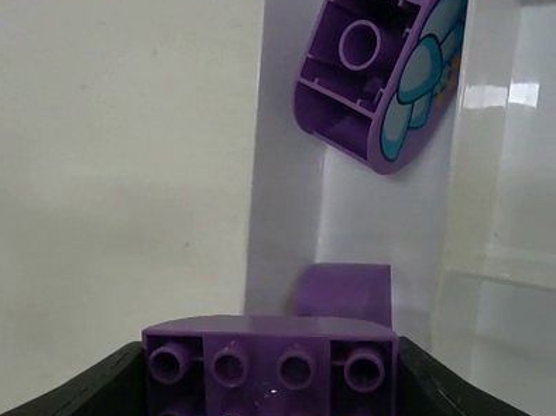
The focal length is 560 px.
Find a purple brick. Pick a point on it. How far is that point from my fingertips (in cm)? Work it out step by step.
Where the fingertips would meet: pixel (269, 350), depth ≈ 14.9 cm
Purple brick: pixel (237, 384), depth ≈ 13.2 cm
Ahead = object depth - fingertip depth = 13.2 - 14.9 = -1.7 cm
Right of the fingertips ≈ -0.7 cm
Down from the fingertips ≈ 0.6 cm
Straight-line distance = sqrt(ahead^2 + right^2 + down^2) = sqrt((-1.7)^2 + (-0.7)^2 + 0.6^2) = 1.9 cm
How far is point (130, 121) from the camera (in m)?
0.285
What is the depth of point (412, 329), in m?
0.198
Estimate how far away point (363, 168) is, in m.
0.202
